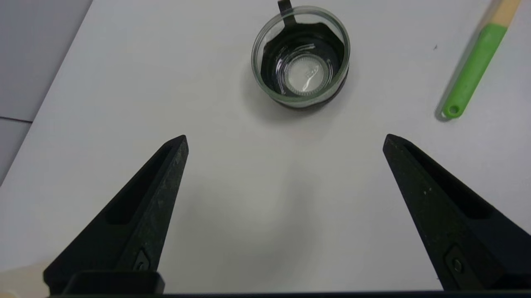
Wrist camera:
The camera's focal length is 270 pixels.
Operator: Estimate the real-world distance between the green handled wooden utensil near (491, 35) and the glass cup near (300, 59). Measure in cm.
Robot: About 14.7 cm
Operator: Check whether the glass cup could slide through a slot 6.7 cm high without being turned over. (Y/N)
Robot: Y
